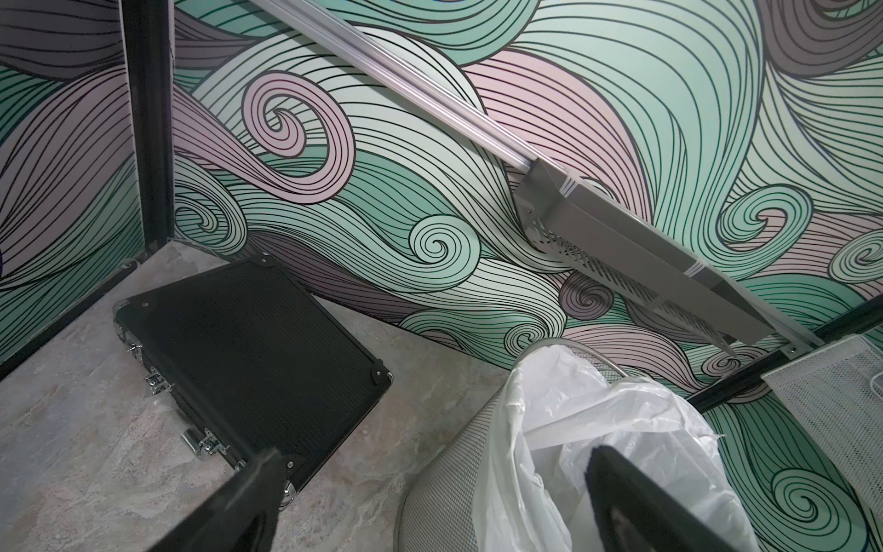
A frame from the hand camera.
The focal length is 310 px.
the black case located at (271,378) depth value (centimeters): 39
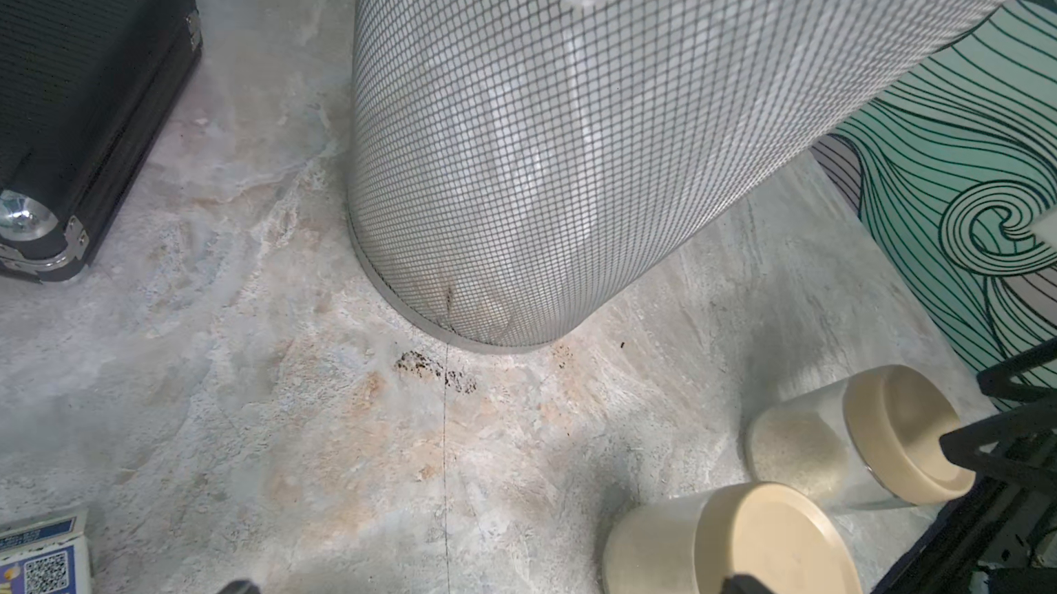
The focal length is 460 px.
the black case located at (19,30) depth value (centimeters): 24
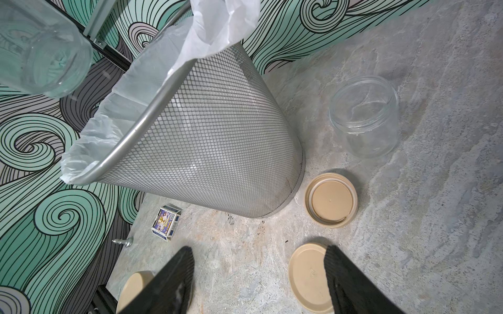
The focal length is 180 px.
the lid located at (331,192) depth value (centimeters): 30
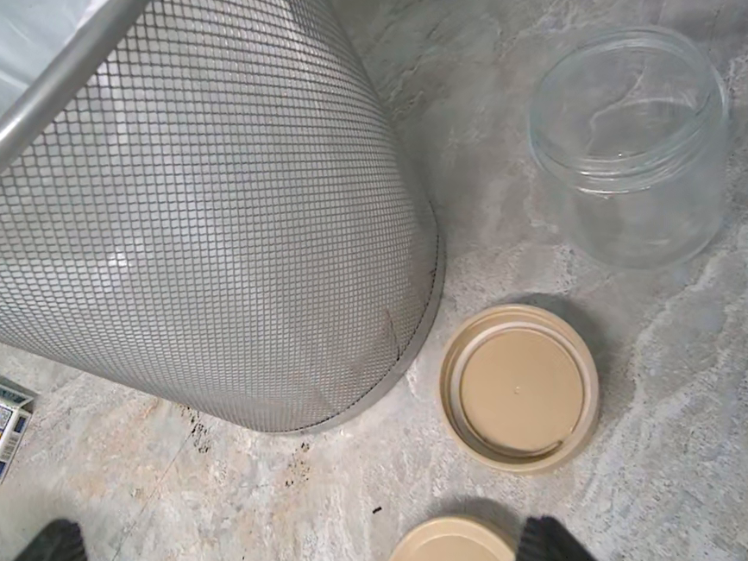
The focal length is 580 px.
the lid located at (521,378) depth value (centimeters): 32
